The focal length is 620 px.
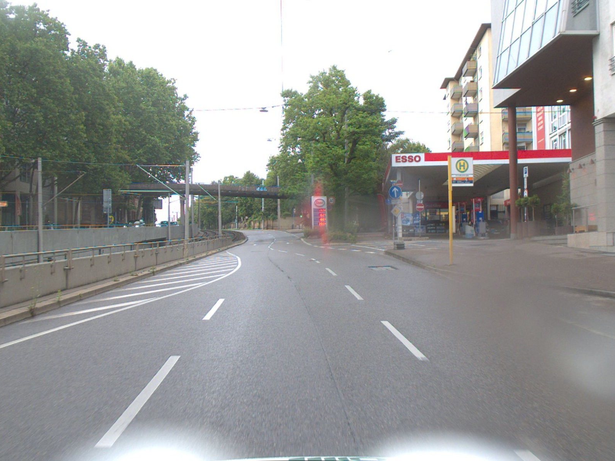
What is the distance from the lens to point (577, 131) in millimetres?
30961

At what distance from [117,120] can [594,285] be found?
6987 centimetres

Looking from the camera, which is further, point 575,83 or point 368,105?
point 368,105

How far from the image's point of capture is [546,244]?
2488 centimetres

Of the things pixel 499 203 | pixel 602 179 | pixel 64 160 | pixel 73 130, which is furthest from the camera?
pixel 499 203

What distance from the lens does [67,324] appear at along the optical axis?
31.9 feet

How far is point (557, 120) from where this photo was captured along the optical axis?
55353 mm

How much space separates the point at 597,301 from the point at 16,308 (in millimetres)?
10620

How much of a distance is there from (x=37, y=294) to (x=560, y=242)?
65.4ft

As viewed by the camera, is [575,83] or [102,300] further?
[575,83]

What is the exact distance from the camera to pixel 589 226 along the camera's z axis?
77.9 ft

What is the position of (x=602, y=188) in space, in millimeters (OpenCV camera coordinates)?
(10188, -1370, 21457)

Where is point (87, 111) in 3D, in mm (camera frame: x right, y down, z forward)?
(-21826, -11192, 61300)

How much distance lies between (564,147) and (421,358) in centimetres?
4427

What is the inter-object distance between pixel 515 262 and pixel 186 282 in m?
9.84

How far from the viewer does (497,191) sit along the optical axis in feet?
248

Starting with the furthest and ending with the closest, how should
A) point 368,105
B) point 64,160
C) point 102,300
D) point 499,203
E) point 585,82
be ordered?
point 499,203 > point 64,160 > point 368,105 > point 585,82 > point 102,300

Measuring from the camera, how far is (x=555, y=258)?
18.9m

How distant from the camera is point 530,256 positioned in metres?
20.3

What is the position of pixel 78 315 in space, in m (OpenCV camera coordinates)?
(-3.94, 1.39, 10.70)

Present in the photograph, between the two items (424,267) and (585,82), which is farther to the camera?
(585,82)

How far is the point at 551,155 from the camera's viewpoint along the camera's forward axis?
155 ft

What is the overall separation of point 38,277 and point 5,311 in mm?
2052
